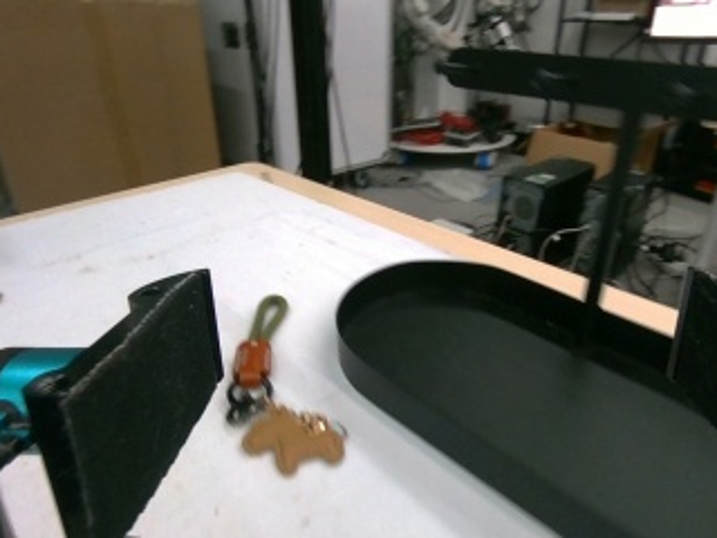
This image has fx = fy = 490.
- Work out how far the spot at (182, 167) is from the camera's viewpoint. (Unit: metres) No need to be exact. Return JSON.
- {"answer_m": 2.21}
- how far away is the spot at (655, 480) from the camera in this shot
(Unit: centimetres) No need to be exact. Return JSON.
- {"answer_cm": 24}
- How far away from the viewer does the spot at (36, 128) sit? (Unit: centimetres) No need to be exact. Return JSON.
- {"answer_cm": 183}
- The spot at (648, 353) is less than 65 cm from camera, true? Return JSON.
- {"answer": true}
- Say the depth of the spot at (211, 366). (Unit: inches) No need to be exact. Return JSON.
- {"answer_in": 4}
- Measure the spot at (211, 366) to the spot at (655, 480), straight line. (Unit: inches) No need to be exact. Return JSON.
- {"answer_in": 10}
